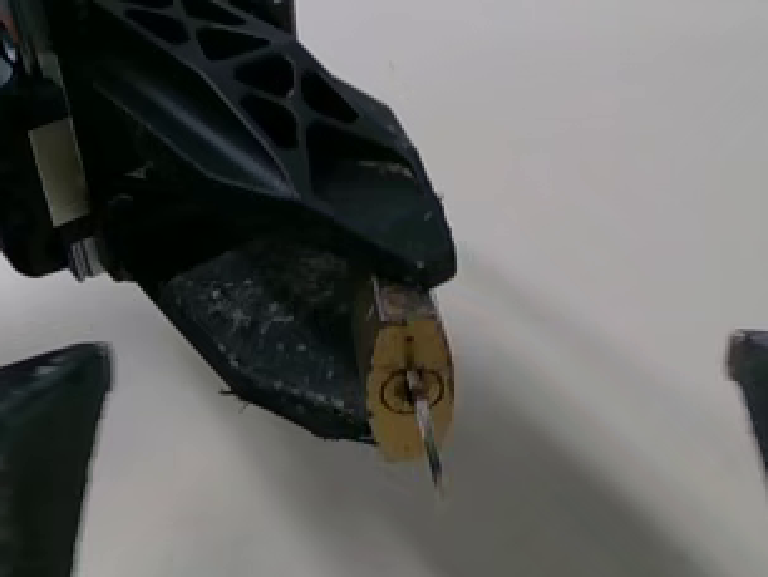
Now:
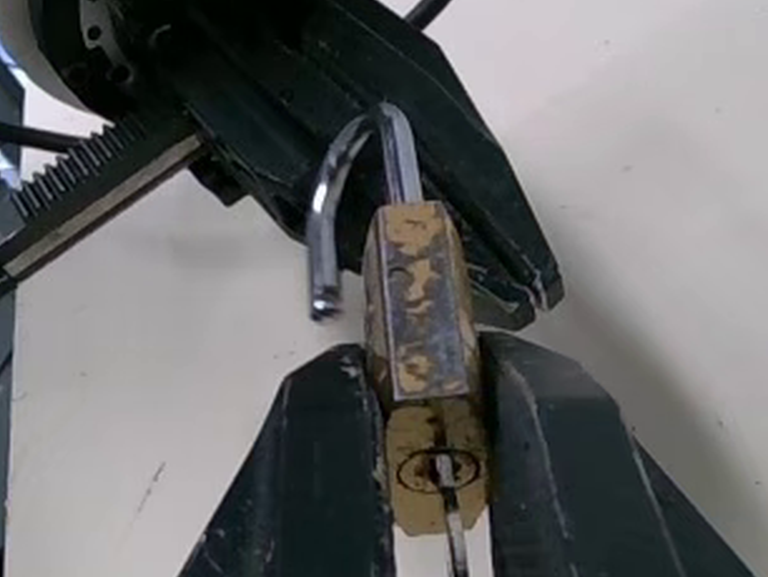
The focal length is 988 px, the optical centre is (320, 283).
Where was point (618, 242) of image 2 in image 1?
[498, 360]
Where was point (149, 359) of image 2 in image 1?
hidden
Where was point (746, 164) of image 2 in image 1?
[599, 280]
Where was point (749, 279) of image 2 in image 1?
[620, 378]
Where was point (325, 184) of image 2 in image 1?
moved
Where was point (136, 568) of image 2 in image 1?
out of view
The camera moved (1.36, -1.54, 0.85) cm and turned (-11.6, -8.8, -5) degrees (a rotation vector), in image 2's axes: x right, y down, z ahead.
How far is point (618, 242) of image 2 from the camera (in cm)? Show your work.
Match in image 1: (498, 360)
Lens distortion: small
Corrected for the turn = (498, 360) rotated by (11.6, 8.8, 5) degrees = (663, 181)
Shift in y = 181 - 242 = -61 px
Pixels from centre = 181 - 283 = -102 px
Depth = (focal length * move down - pixels from centre * move ahead) / shift = (988 * (-1.54) - (-102) * 0.85) / (-61) = (-1521.52 - (-86.7)) / (-61) = -1434.82 / (-61) = 23.5 cm
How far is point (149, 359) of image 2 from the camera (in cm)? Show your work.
Match in image 1: hidden, so can't triangulate
Depth: about 26.5 cm
